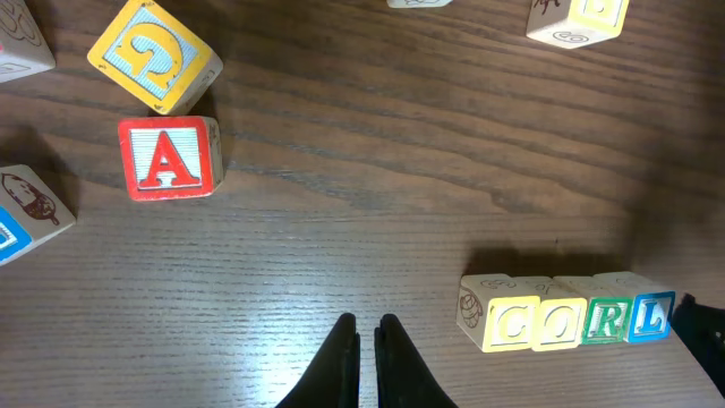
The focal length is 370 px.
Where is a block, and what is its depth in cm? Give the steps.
Pixel: (150, 54)
Endpoints: (131, 92), (182, 25)
Apparent span = sqrt((182 - 131)^2 + (92 - 25)^2) = 84 px
Physical span ≈ 2.9 cm
Depth = focal length * physical span / apparent span = 370 * 2.9 / 84 = 12.8 cm
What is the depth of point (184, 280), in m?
0.175
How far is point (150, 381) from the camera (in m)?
0.181
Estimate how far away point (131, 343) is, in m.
0.175
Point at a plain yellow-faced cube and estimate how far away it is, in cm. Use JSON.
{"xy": [570, 23], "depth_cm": 16.4}
